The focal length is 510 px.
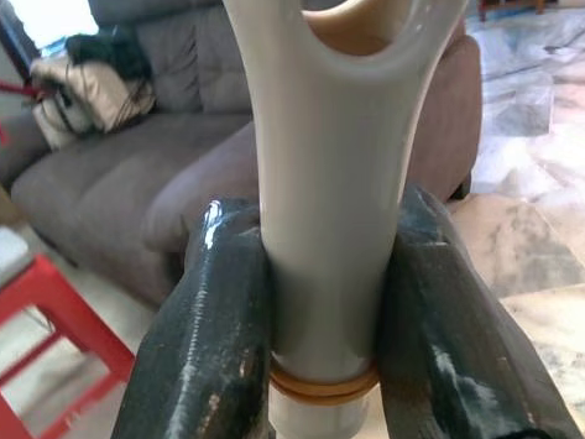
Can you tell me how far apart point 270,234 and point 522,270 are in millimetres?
1254

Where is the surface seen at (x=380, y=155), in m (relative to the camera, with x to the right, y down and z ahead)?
(0.011, -0.008, 0.064)

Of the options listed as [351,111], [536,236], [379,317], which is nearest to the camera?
[351,111]

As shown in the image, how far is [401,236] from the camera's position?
0.078 metres

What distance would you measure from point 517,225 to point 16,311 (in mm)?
1201

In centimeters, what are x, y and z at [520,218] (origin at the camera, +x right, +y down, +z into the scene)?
(60.3, -0.5, 134.6)

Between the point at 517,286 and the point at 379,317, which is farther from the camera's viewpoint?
the point at 517,286

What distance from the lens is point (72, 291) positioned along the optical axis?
1.110 metres

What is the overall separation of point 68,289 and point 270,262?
1139mm

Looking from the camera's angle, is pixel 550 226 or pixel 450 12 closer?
pixel 450 12

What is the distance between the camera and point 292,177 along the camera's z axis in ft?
0.219

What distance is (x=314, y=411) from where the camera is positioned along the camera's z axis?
3.69 inches

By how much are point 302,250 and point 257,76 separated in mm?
25

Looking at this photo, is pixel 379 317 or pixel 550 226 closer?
pixel 379 317

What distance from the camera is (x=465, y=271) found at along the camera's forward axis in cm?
7.0

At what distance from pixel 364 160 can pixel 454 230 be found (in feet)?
0.088

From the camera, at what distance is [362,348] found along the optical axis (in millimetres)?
85

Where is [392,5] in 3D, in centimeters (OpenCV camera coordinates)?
(1.3, -2.9, 6.6)

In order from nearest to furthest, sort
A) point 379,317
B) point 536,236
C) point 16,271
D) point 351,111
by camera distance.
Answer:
point 351,111 < point 379,317 < point 16,271 < point 536,236

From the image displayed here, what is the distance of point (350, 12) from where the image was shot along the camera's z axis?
69 millimetres

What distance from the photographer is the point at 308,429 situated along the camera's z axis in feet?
0.324

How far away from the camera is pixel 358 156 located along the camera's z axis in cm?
6.4

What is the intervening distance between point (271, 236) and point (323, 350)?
0.022 m
